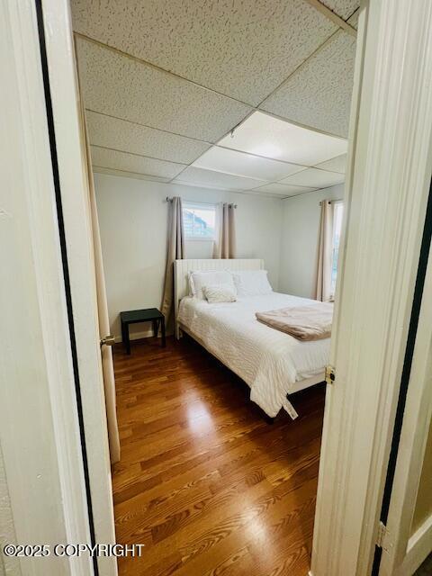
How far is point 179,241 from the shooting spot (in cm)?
340

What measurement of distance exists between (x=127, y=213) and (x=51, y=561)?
10.7 feet

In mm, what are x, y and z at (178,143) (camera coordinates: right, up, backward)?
(-338, 1306, -2043)

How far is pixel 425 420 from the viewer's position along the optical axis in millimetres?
759

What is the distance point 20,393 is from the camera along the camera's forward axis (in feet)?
1.20

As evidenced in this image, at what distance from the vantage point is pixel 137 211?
10.5 feet

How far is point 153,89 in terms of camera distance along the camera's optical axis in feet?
4.42

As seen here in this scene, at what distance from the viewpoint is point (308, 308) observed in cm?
243

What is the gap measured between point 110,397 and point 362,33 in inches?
71.9

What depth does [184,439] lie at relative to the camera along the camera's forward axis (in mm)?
1631

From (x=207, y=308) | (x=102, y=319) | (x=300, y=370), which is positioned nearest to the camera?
(x=102, y=319)

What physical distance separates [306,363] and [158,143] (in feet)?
7.36

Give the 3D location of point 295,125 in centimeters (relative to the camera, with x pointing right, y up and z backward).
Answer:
(62, 126, -175)

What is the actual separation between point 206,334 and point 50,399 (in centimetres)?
216

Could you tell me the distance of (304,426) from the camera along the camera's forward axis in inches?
69.5

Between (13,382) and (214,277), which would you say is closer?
(13,382)

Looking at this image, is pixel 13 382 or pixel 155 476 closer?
pixel 13 382

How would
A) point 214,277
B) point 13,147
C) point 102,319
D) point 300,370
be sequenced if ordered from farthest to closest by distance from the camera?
point 214,277
point 300,370
point 102,319
point 13,147

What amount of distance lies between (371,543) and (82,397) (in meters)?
1.12

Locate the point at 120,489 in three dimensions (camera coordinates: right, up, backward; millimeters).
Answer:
(-549, -1152, -1294)

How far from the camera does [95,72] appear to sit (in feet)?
4.00

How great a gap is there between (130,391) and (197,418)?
0.76 meters

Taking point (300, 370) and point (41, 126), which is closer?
point (41, 126)
